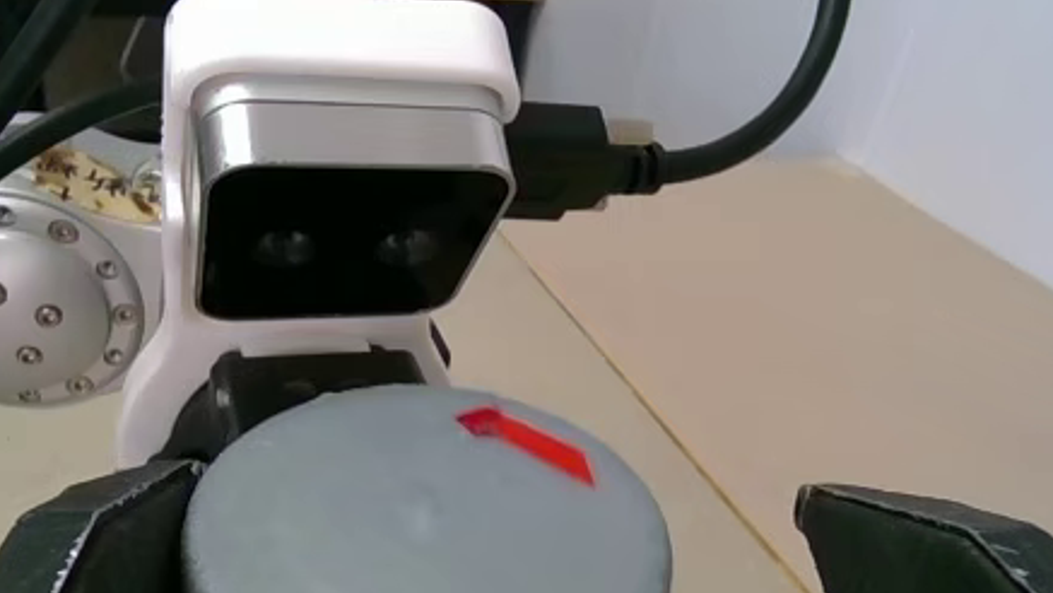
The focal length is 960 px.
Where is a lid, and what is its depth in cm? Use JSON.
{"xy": [427, 570], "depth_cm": 8.5}
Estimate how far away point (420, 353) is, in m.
0.178
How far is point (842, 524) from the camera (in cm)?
9.3
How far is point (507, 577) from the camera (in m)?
0.085
